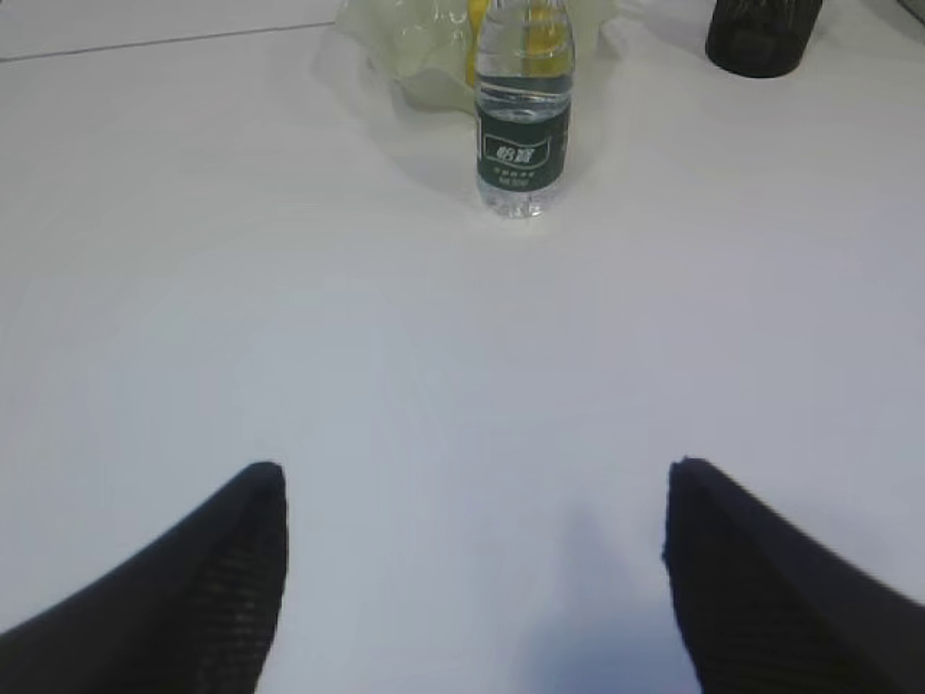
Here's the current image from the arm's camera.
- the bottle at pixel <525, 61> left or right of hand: right
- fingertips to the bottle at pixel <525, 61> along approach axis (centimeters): 32.9
